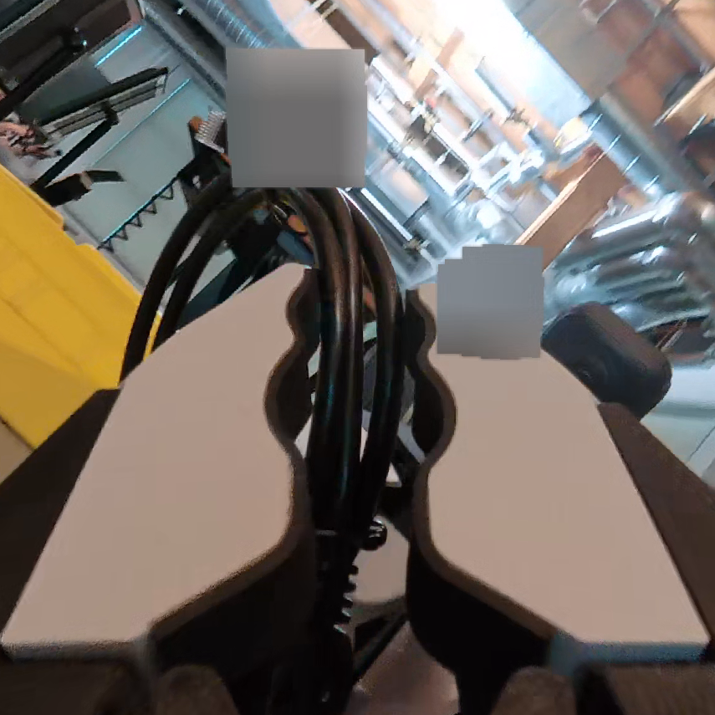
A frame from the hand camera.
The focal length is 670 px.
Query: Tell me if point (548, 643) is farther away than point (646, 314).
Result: Nope
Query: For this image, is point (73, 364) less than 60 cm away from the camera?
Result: Yep
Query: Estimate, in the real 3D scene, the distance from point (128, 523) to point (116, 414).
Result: 2.0 cm
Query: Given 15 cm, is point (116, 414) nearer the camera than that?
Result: Yep
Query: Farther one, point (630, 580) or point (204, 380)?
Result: Point (204, 380)
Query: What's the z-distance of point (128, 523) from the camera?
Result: 7.7 cm
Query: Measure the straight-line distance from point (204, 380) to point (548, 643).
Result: 5.7 cm
